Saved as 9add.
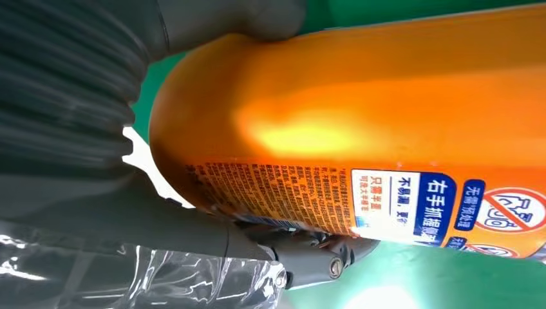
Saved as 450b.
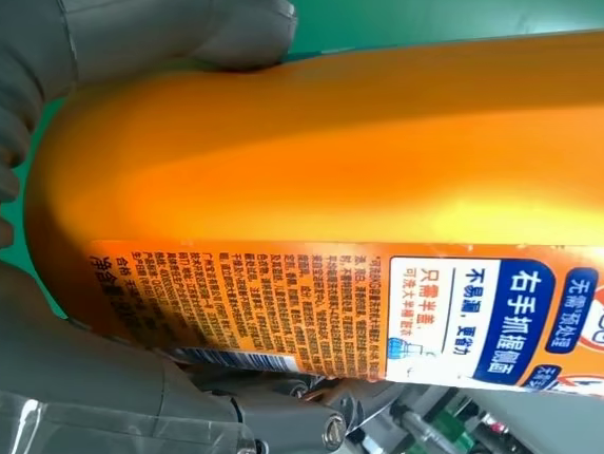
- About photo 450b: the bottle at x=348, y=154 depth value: 8.5 centimetres
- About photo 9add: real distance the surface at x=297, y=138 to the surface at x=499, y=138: 5.1 centimetres
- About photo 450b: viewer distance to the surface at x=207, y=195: 8.6 centimetres
